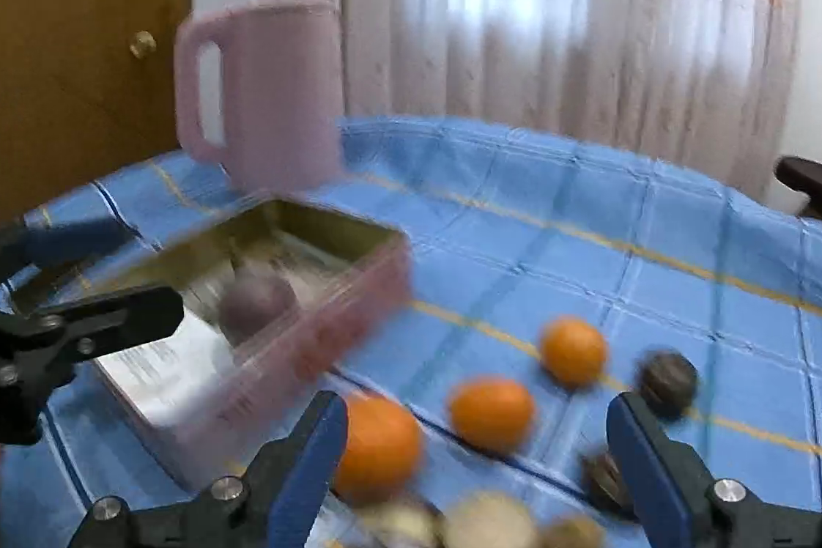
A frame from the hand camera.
Query: What gripper opening do I need for the orange near column 492, row 413?
Result: Roughly 41 mm
Query: For this image, determine the depth of the orange near column 492, row 413.
Result: Roughly 191 mm
